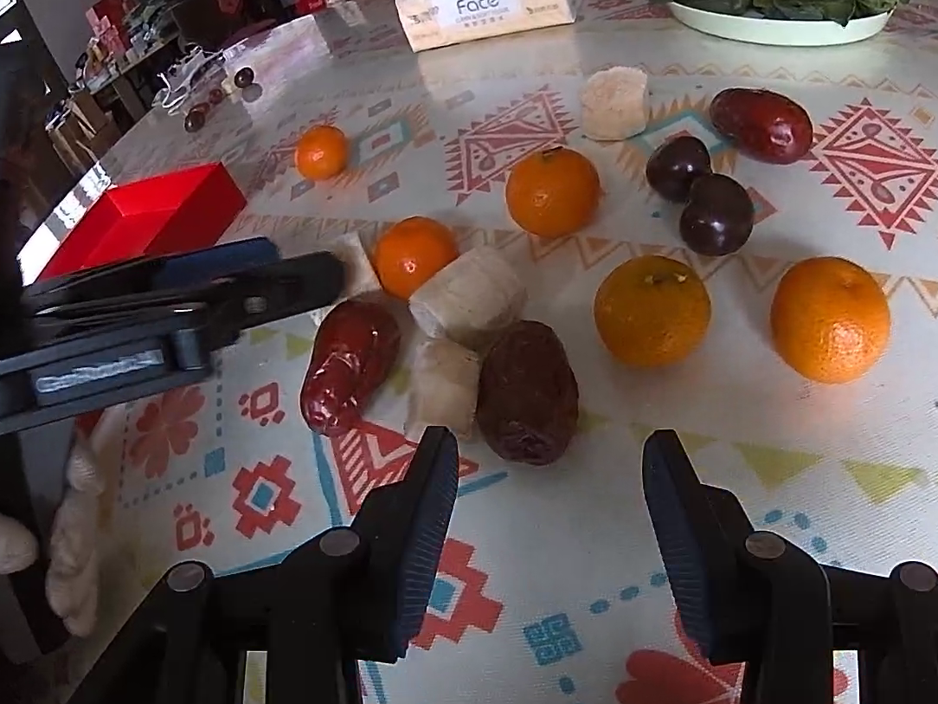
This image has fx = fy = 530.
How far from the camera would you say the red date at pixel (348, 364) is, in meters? 0.161 m
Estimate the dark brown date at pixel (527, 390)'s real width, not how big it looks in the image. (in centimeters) 2.8 cm
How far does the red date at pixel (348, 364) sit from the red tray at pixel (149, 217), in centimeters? 35.1 cm
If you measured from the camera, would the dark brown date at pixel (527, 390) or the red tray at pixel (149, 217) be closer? The dark brown date
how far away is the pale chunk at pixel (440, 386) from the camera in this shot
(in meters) 0.138 m
